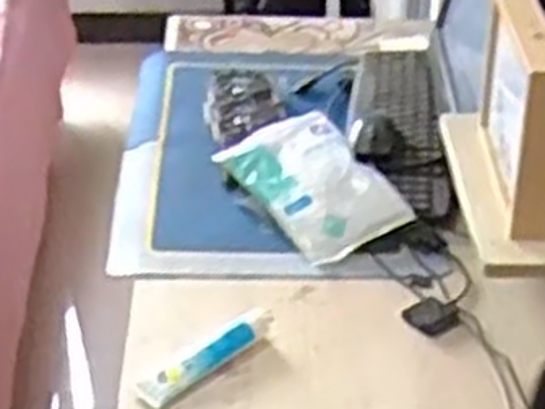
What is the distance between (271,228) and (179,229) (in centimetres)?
12.2

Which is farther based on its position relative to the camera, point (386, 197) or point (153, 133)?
point (153, 133)

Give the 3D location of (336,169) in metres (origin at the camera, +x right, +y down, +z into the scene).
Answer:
(0.081, -0.044, 1.481)

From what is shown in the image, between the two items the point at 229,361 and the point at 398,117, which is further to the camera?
the point at 398,117

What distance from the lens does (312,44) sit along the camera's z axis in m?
1.931

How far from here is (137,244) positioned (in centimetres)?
138.5

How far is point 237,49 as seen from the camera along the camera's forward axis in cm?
193.2

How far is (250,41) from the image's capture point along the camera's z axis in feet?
6.393

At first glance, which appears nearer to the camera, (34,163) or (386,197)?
(386,197)

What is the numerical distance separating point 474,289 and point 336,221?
19.2 centimetres

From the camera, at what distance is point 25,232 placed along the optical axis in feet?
7.137

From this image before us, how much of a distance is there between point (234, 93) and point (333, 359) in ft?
1.883

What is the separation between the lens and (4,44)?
2294mm

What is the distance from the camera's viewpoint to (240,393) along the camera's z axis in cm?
118.0

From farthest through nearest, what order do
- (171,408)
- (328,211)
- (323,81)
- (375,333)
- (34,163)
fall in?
(34,163) > (323,81) > (328,211) > (375,333) > (171,408)

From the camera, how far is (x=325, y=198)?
4.725 feet

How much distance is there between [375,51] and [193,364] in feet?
2.756

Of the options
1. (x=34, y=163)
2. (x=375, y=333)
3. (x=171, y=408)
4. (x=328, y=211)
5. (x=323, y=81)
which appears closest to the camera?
(x=171, y=408)

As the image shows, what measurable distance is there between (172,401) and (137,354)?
9.2cm

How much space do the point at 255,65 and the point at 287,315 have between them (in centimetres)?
65.8

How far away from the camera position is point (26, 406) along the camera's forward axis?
2132 millimetres

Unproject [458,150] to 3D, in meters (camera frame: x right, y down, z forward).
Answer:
(0.199, -0.058, 1.242)

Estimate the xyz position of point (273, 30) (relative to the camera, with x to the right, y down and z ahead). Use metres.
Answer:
(0.001, -0.296, 1.978)
